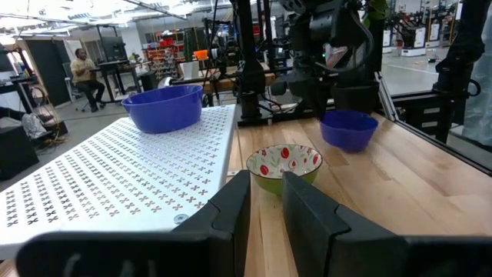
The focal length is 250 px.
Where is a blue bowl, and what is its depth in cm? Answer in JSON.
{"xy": [163, 108], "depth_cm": 37.0}
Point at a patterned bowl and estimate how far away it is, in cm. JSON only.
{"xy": [294, 158], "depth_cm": 42.9}
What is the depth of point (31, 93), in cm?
312.8
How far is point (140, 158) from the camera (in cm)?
28.4
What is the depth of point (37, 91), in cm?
319.6
